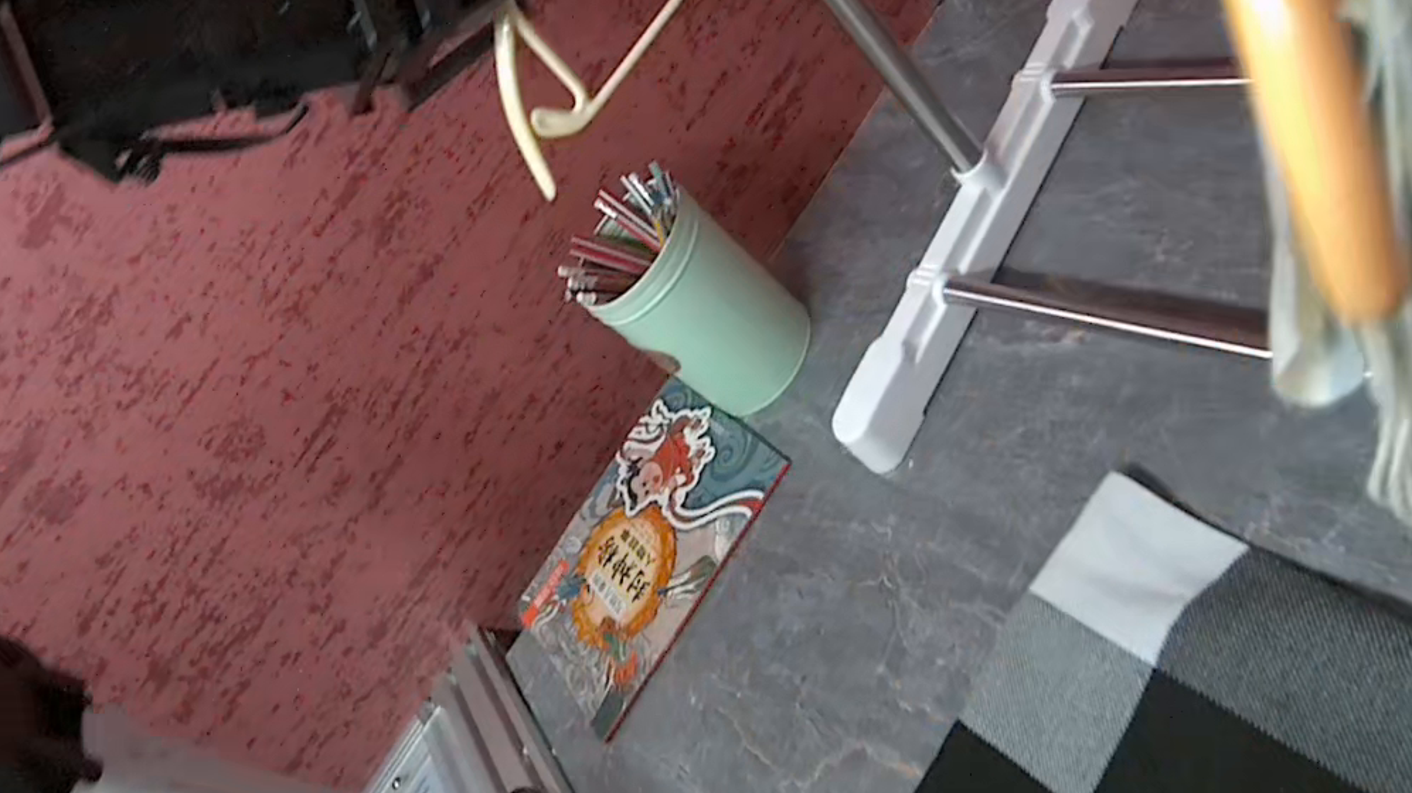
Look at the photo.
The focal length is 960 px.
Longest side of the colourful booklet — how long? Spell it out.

Twenty-three centimetres

